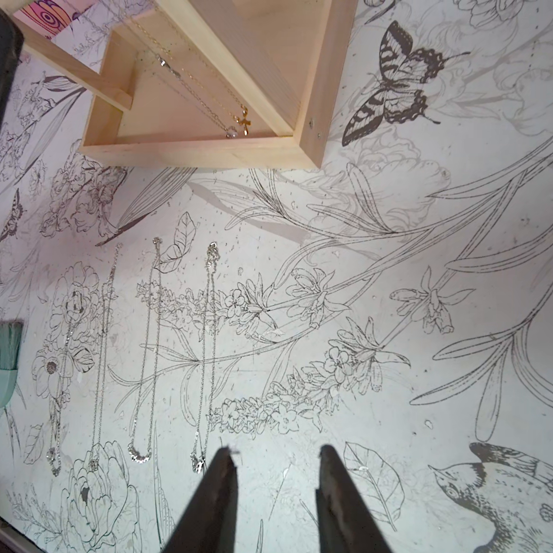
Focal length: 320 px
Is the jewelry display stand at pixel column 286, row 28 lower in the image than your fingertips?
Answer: No.
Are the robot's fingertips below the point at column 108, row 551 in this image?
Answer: No.
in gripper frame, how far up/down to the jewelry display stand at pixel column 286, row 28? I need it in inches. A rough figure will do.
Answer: It's 6 in up in the gripper's frame.
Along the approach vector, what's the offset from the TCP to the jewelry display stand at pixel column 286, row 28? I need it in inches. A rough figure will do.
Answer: About 12 in, forward only.
